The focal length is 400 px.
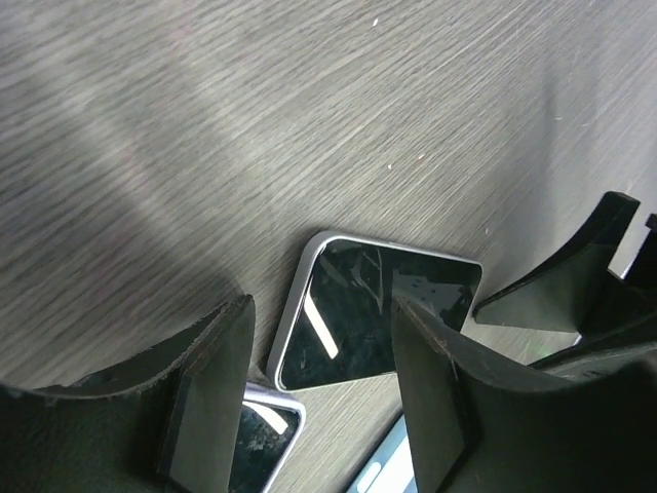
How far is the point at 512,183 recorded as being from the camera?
253 mm

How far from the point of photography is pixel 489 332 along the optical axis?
0.305 meters

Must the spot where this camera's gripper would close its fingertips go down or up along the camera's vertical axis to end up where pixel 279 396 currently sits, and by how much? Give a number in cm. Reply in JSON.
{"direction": "down", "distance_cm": 4.7}

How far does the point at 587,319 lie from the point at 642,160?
0.250 m

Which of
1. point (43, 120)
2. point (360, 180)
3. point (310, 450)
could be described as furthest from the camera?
point (310, 450)

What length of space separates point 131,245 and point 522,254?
10.59 inches

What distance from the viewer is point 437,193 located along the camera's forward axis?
207 mm

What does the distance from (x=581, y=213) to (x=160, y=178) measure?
0.356 m

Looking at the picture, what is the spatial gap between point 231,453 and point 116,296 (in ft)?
0.188

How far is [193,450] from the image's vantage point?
0.082 metres

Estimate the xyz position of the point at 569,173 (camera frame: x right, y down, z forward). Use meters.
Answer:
(0.183, -0.058, 0.306)

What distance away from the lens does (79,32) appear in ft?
0.311

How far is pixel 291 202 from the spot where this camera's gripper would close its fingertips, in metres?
0.037

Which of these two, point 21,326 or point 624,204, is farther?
point 624,204

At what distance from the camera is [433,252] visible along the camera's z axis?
0.221 m

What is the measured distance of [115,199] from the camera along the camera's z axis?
0.367ft

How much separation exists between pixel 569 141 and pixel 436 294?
0.544 feet

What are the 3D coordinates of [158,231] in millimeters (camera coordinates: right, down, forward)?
(-52, -5, 122)

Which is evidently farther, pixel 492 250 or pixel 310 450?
pixel 492 250

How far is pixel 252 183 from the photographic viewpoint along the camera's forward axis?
0.137 metres

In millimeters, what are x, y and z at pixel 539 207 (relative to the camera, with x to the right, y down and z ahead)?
(153, -30, 291)

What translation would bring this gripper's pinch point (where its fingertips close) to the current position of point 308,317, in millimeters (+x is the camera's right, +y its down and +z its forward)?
(-5, 10, 16)

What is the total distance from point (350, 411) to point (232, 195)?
5.67 inches

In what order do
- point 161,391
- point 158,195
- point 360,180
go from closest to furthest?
point 161,391 < point 158,195 < point 360,180

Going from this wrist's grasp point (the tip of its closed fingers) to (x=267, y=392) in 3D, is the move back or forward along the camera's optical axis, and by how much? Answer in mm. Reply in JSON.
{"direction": "forward", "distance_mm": 22}

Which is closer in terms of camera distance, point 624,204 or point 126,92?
point 126,92

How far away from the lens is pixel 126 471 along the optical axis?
0.199ft
